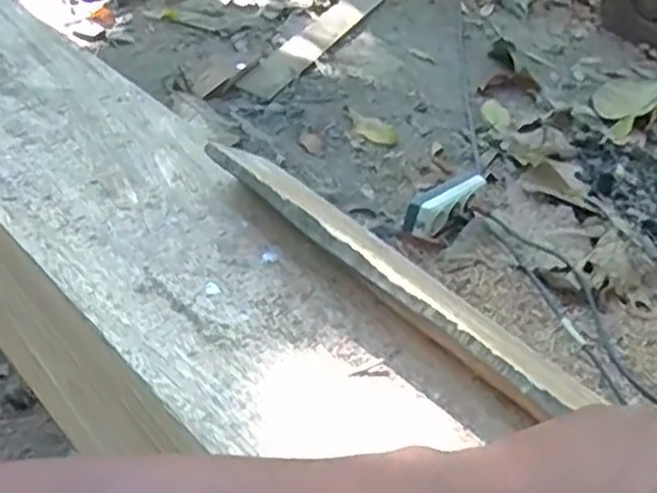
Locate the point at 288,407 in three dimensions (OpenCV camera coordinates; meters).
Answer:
(-0.019, 0.077, 0.356)

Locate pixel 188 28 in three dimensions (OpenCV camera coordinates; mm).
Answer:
(-295, -457, 1564)

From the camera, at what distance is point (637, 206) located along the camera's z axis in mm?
1268

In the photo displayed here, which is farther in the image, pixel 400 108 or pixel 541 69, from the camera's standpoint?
pixel 541 69

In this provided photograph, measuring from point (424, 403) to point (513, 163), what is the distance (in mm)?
995

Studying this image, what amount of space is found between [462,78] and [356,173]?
1.611 feet

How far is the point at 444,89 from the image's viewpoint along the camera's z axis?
155.0 centimetres

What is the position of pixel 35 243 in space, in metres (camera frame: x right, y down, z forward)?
(-0.172, -0.002, 0.434)

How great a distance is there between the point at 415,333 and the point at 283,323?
0.072 m

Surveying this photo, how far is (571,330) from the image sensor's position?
96.3 centimetres

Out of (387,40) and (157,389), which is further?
(387,40)

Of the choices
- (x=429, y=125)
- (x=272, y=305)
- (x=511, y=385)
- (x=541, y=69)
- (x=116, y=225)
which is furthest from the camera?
(x=541, y=69)

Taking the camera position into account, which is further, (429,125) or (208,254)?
(429,125)

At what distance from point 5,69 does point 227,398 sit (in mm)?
393

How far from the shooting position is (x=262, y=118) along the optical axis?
132.5 cm

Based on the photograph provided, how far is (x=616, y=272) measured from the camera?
3.410ft

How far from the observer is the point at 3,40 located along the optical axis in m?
0.648

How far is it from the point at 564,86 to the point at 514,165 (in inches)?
16.00

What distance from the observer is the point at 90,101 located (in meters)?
0.582

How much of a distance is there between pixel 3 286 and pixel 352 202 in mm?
718

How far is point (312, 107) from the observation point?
138.5 cm

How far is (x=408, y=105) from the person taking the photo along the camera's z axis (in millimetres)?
1459

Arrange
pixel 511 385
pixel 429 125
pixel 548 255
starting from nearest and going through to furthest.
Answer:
pixel 511 385 < pixel 548 255 < pixel 429 125
